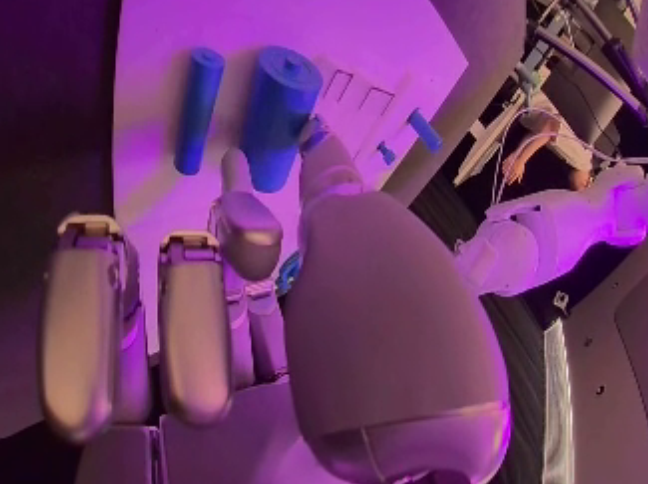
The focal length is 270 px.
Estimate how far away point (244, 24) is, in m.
0.106
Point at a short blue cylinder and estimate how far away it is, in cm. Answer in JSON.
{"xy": [204, 76], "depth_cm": 9.8}
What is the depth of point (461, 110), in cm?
43.1
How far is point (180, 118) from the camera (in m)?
0.119
